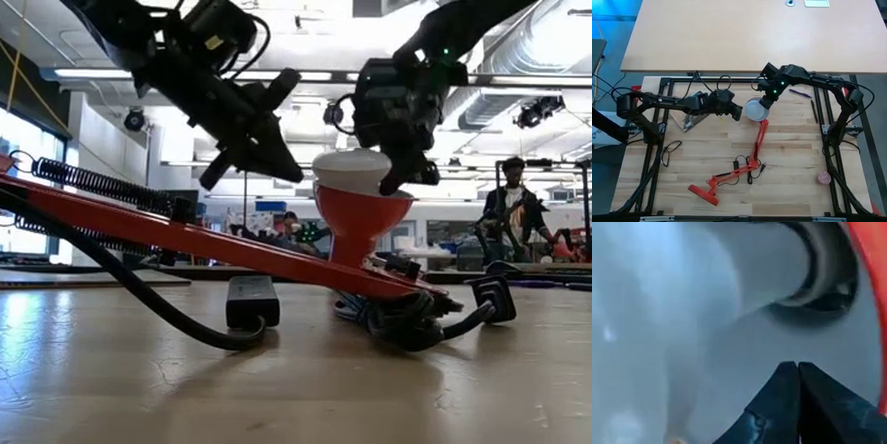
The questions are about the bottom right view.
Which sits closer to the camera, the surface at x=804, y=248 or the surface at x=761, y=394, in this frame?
the surface at x=761, y=394
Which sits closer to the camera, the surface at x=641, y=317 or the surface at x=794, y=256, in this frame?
the surface at x=641, y=317
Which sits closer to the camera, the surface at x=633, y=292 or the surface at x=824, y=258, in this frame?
the surface at x=633, y=292
